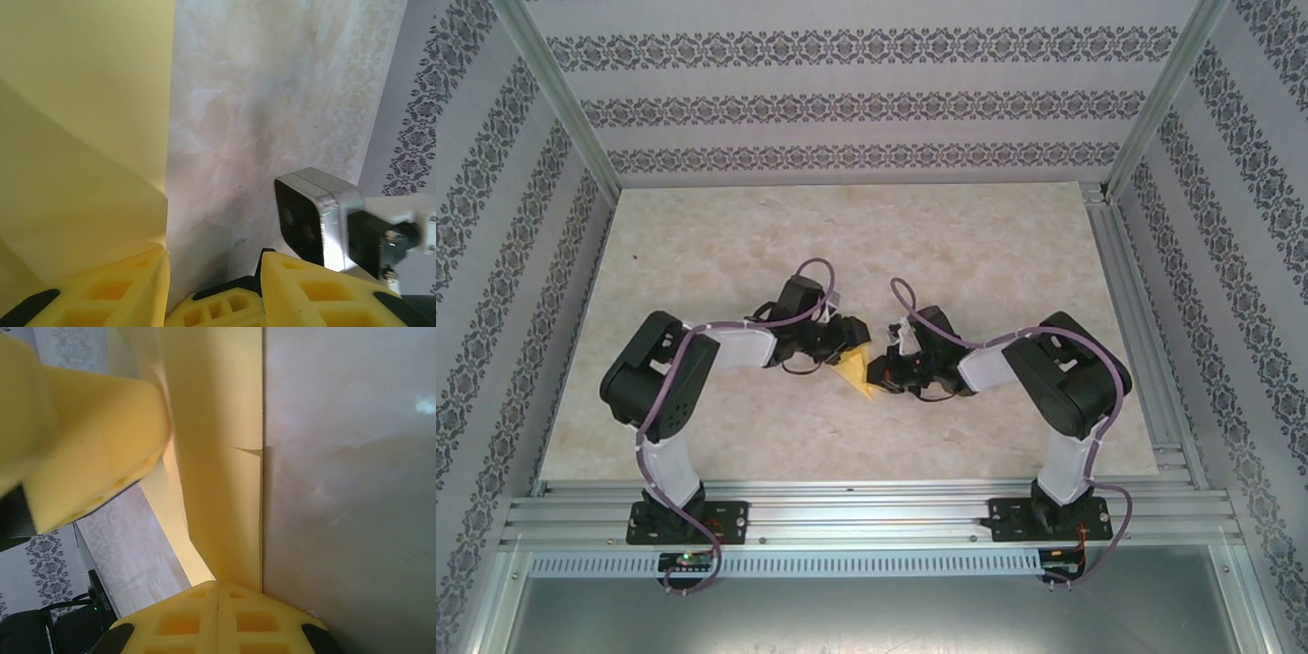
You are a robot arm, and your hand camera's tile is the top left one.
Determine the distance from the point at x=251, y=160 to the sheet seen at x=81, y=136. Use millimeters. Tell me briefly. Straight-line distance, the point at x=251, y=160 to the sheet seen at x=81, y=136: 106 mm.
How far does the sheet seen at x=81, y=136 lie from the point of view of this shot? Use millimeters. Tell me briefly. From where the picture was taken, the sheet seen at x=81, y=136 is about 80 mm away.
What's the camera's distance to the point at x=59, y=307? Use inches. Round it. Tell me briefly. From where the picture was taken, the point at x=59, y=307 is about 2 in away.
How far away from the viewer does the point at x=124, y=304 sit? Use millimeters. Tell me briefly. The camera is separated from the point at x=124, y=304 by 58 mm.
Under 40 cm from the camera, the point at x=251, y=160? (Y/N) Y
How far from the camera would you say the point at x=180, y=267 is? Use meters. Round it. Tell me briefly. The point at x=180, y=267 is at a depth of 0.14 m.
